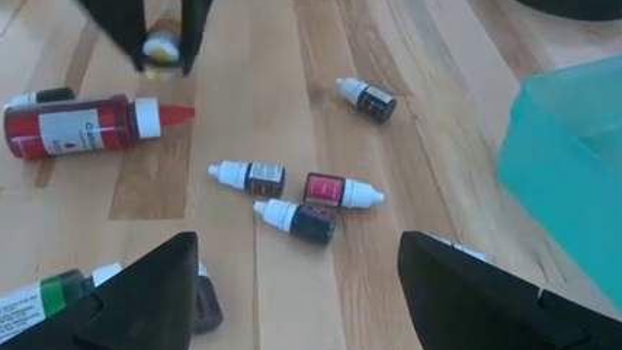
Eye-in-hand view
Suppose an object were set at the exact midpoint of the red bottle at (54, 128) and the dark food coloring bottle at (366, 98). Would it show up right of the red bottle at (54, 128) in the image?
yes

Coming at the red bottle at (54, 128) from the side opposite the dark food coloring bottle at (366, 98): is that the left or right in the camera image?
left

